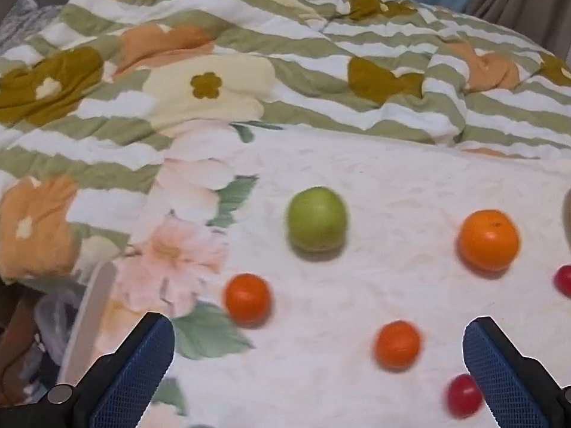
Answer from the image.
**Question:** To wedge a folded napkin into the gap between the green fruit seen at 317,220 and the red tomato seen at 464,398, which side of the red tomato seen at 464,398 should it go against, from the camera's view: left or right?
**Answer:** left

**Question:** Sweeping your gaze from the left side of the picture, which of the red tomato seen at 464,398 or the green fruit seen at 317,220 would you notice earlier?
**Answer:** the green fruit

**Question:** If the picture loses rows of pixels from its top, does the red tomato seen at 464,398 outlast the green fruit seen at 317,220?
**Answer:** yes

**Question:** If you rotated this photo by 180 degrees, would the green fruit seen at 317,220 be the lower of the two, compared with the red tomato seen at 464,398?
**Answer:** yes

